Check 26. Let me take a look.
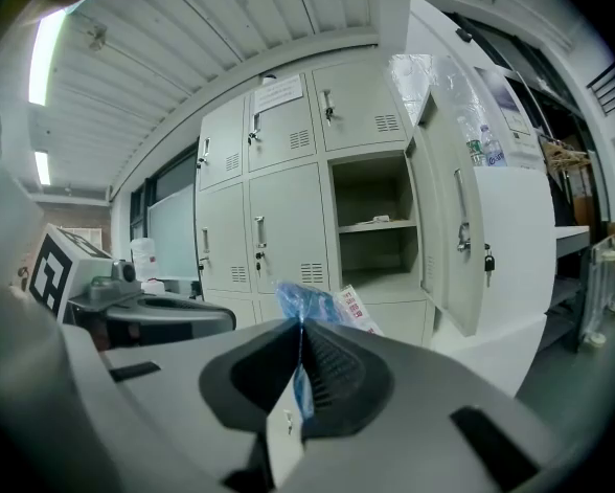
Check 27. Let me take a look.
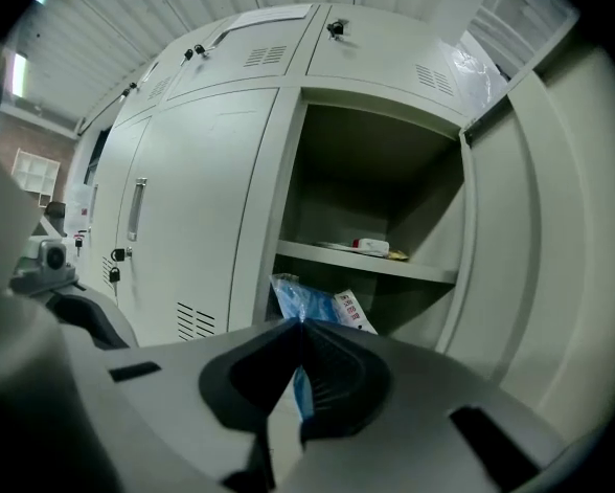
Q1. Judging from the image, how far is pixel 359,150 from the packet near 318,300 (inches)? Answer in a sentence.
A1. Going straight from pixel 359,150 to the packet near 318,300 covers 12.3 inches.

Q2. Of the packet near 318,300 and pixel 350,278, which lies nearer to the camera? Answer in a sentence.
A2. Looking at the packet near 318,300 and pixel 350,278, the camera sits closer to the packet near 318,300.

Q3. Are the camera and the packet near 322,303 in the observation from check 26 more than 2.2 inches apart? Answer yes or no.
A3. Yes

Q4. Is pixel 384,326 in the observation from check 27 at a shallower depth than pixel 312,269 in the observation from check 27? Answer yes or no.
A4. Yes

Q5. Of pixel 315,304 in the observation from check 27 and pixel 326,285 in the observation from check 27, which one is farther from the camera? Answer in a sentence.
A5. Seen from the camera, of pixel 326,285 in the observation from check 27 and pixel 315,304 in the observation from check 27 the further one is pixel 326,285 in the observation from check 27.

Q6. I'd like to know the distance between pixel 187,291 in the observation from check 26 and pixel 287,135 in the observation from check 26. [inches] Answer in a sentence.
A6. Pixel 187,291 in the observation from check 26 and pixel 287,135 in the observation from check 26 sit about 100.1 inches from each other.

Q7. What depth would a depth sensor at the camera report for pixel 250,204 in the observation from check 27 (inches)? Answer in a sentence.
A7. Along the camera's viewing axis, pixel 250,204 in the observation from check 27 is 6.4 inches out.

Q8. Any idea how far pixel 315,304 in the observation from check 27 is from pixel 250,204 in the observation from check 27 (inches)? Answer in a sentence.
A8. Pixel 315,304 in the observation from check 27 and pixel 250,204 in the observation from check 27 sit about 4.8 inches from each other.

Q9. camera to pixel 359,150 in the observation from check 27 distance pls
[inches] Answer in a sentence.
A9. Along the camera's viewing axis, pixel 359,150 in the observation from check 27 is 11.5 inches out.

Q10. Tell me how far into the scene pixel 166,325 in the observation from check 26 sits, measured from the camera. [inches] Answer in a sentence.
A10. The distance from the camera to pixel 166,325 in the observation from check 26 is 3.2 inches.

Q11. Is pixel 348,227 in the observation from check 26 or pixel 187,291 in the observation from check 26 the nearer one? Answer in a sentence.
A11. Looking at pixel 348,227 in the observation from check 26 and pixel 187,291 in the observation from check 26, the camera sits closer to pixel 348,227 in the observation from check 26.

